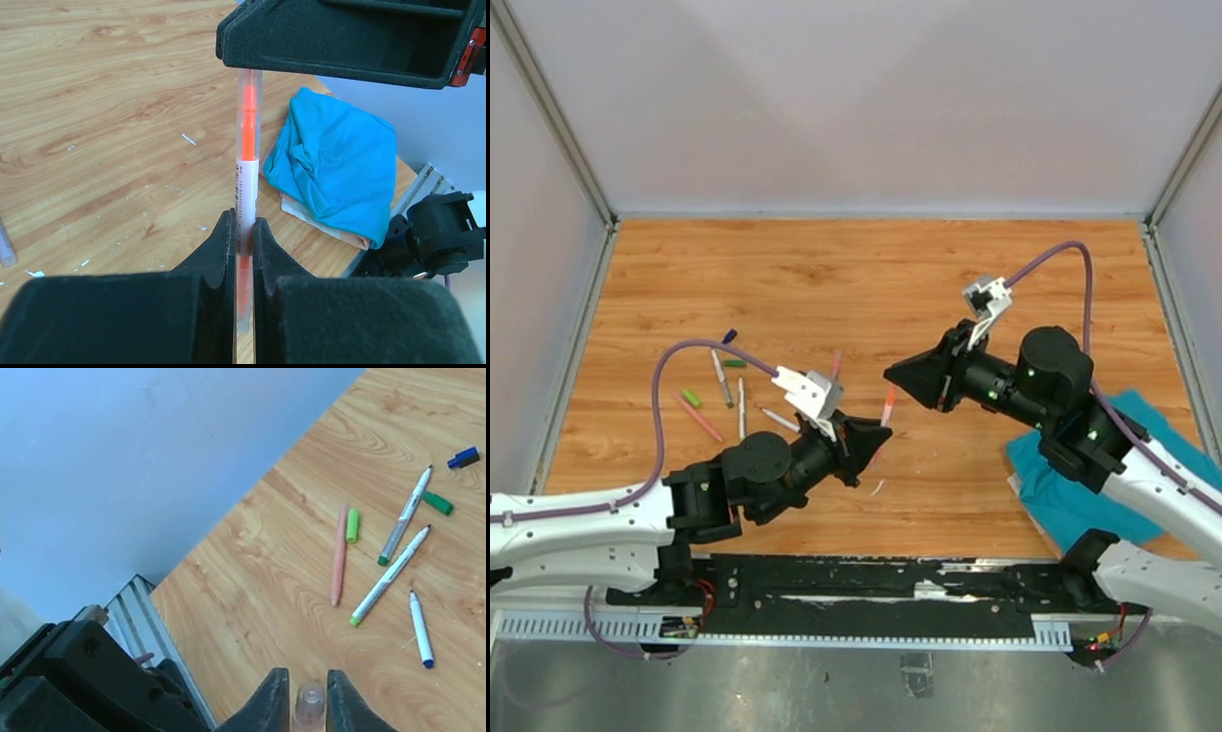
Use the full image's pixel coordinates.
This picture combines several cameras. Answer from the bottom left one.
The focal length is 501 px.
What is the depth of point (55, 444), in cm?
63.3
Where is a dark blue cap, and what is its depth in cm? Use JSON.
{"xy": [463, 456], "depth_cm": 53.4}
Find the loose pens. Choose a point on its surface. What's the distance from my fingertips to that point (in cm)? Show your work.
Where the fingertips would meet: at (290, 679), depth ≈ 14.9 cm
Loose pens: at (390, 572), depth ≈ 51.5 cm
Forward = object depth - fingertip depth = 51.5 - 14.9 = 36.6 cm
Right of the fingertips ≈ 8.7 cm
Down from the fingertips ≈ -6.2 cm
Distance = √(forward² + right² + down²) = √(36.6² + 8.7² + (-6.2)²) = 38.1 cm
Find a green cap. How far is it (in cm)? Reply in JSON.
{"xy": [438, 505], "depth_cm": 52.6}
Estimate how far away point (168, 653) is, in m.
0.657
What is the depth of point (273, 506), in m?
0.690
